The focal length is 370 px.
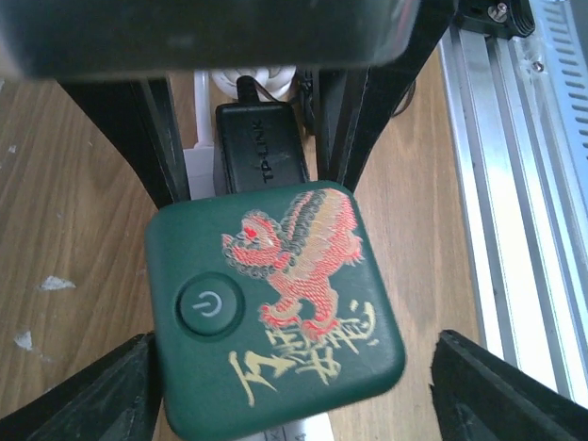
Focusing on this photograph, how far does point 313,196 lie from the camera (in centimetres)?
9.7

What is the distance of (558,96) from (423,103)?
0.382 ft

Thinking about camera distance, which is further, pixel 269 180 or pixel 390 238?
pixel 390 238

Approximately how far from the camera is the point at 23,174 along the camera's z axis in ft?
0.569

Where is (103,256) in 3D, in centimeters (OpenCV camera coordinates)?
(-8.8, 1.7, 16.8)

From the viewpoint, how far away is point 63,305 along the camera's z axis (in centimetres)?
15.8

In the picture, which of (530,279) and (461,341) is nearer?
(461,341)

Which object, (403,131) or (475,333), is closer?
(475,333)

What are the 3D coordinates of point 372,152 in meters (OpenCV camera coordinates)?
(0.047, -0.041, 0.221)

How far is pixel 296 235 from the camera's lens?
0.301ft

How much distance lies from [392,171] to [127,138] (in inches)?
6.31

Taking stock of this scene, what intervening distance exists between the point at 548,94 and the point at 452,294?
0.601 feet

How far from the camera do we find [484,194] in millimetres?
229

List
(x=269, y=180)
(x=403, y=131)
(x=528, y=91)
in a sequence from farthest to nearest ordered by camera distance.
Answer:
1. (x=528, y=91)
2. (x=403, y=131)
3. (x=269, y=180)

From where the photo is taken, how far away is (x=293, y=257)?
90 mm

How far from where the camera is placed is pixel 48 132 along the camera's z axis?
0.183 meters

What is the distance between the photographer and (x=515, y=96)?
26.6 cm

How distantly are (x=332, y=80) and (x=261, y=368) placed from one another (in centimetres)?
9.9

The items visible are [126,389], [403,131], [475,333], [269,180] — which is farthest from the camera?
[403,131]

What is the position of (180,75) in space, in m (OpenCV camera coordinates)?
(-0.065, -0.082, 0.210)

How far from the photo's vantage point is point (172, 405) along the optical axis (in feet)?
0.251

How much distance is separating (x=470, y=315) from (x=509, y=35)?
0.223 metres

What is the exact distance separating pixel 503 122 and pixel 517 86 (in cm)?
3.9
